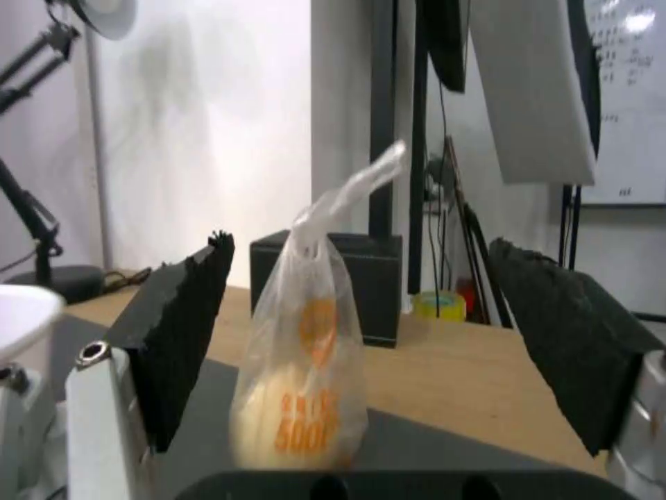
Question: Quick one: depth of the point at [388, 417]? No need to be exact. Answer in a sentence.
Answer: It's roughly 307 mm from the lens.

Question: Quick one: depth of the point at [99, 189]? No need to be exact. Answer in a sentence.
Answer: It's roughly 783 mm from the lens.

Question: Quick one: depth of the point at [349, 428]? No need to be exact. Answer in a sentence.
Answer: It's roughly 251 mm from the lens.

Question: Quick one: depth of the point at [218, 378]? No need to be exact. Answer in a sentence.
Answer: It's roughly 374 mm from the lens.

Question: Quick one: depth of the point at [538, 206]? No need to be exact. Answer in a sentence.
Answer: It's roughly 2443 mm from the lens.

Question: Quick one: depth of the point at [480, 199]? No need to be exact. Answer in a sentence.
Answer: It's roughly 2590 mm from the lens.

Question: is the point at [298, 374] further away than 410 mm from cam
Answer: No.

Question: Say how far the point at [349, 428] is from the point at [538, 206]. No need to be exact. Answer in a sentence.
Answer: I get 2655 mm.

